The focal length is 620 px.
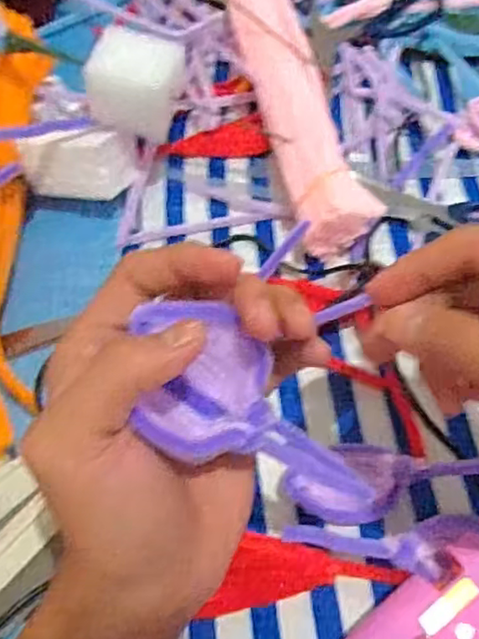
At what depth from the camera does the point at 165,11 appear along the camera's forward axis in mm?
569

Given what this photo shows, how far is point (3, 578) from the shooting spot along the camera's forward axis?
0.973 ft

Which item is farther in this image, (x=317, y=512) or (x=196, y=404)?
(x=317, y=512)

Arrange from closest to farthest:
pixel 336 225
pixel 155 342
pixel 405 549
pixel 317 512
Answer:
pixel 155 342, pixel 405 549, pixel 317 512, pixel 336 225

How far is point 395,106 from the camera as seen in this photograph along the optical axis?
0.47 metres

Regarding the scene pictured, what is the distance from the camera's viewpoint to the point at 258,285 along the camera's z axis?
24.3 cm

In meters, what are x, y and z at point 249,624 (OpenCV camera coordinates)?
(0.006, 0.150, 0.303)

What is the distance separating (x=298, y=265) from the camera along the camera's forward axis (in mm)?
415

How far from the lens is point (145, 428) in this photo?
225 mm

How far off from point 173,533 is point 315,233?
0.22m

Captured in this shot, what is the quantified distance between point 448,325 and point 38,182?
1.083ft

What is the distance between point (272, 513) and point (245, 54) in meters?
0.34

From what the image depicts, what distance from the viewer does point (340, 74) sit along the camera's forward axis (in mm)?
505

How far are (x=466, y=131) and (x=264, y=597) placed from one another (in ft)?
1.13

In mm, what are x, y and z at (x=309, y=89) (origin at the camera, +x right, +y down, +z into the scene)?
(52, -162, 437)

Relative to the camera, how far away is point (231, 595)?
12.12 inches

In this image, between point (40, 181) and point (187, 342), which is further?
point (40, 181)

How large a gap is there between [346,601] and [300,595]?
23 mm

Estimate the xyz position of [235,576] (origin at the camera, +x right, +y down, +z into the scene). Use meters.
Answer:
(0.000, 0.128, 0.309)

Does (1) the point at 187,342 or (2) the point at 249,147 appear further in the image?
(2) the point at 249,147

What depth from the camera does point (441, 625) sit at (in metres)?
0.26

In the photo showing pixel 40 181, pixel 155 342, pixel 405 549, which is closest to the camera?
pixel 155 342

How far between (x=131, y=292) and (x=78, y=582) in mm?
106
